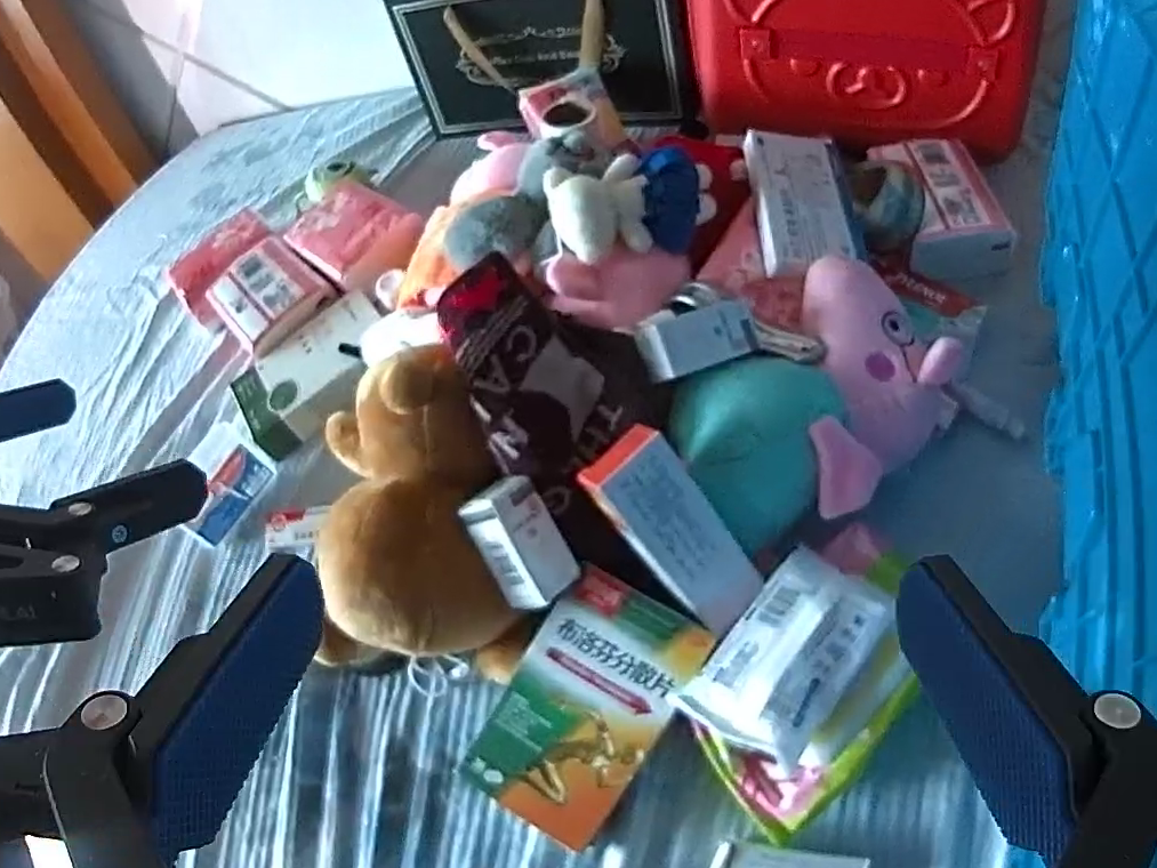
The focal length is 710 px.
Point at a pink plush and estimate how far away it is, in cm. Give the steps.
Pixel: (627, 283)
Edge pixels: (548, 286), (681, 286)
Span in pixels = 681 − 548 = 133 px
Actual span ≈ 8.6 cm
Depth = focal length × actual span / span in pixels = 710 × 8.6 / 133 = 45.9 cm
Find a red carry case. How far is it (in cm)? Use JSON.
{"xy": [843, 10], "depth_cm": 47.5}
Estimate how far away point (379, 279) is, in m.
0.544
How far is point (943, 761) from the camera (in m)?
0.309
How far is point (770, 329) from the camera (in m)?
0.418
